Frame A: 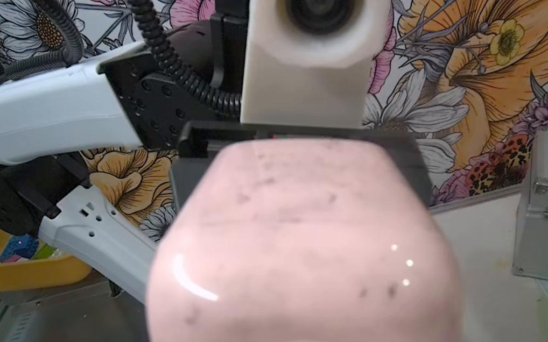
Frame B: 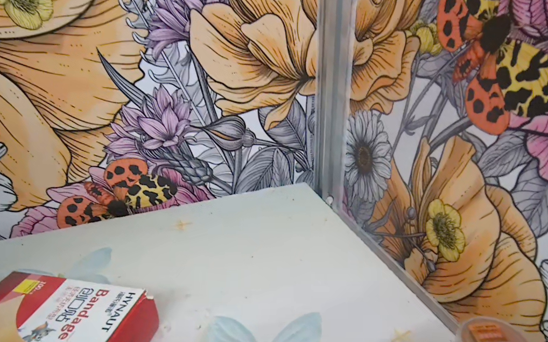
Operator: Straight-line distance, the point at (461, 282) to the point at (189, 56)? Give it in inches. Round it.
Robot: 16
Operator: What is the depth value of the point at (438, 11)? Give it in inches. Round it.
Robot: 14
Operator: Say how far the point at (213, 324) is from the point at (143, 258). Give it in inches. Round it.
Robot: 5
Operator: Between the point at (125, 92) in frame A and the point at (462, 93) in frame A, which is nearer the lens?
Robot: point at (125, 92) in frame A
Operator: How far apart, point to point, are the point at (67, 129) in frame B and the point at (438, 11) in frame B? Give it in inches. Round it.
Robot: 17
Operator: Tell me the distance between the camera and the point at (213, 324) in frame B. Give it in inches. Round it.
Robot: 13
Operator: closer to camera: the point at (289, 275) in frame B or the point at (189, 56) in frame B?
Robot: point at (289, 275) in frame B
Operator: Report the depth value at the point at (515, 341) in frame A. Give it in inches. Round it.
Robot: 17
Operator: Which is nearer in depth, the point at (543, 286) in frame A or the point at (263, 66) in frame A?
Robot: point at (263, 66) in frame A
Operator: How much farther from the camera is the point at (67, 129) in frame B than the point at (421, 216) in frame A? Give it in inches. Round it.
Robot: 16
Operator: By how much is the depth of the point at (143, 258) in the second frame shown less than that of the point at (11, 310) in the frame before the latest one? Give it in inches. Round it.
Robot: 12
